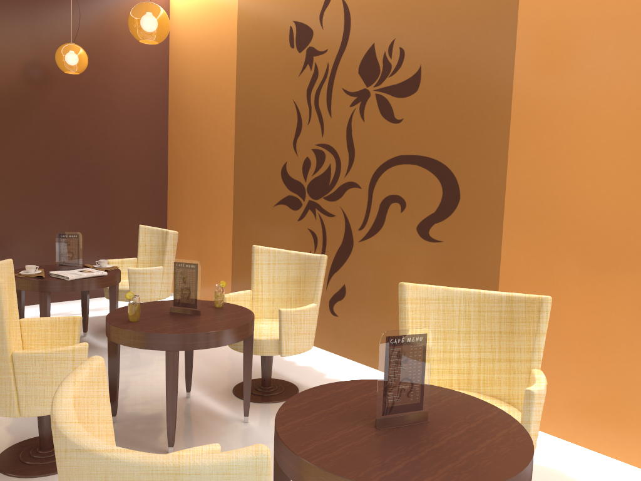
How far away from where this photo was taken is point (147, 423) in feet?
11.2

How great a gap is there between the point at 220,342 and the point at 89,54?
4.47 meters

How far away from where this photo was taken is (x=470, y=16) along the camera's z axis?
3.54 meters

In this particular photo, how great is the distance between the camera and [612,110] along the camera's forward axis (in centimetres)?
291

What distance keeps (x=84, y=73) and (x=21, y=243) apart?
1.95m

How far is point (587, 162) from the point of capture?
3019 millimetres

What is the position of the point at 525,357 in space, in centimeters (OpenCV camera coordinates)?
(98, 56, 267)

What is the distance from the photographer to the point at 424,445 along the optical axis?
177 cm

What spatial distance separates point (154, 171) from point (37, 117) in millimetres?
1410

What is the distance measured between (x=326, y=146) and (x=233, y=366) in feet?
6.44

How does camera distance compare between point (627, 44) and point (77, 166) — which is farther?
point (77, 166)

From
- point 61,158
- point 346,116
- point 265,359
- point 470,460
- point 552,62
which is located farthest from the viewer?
point 61,158

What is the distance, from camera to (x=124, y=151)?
6.47 m

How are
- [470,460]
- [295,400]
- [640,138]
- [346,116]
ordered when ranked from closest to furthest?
[470,460] < [295,400] < [640,138] < [346,116]

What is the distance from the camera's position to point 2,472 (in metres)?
2.77

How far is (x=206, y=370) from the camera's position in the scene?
4.40 m

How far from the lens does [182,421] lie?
346 cm

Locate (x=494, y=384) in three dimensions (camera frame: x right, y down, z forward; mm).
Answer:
(882, 730, 2809)

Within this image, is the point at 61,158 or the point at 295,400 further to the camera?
the point at 61,158

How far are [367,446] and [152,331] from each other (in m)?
1.62

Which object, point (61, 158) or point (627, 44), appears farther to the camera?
point (61, 158)

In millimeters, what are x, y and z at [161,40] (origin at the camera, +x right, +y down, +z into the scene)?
(-1179, -1486, 4124)

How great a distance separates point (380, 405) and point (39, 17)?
5699mm
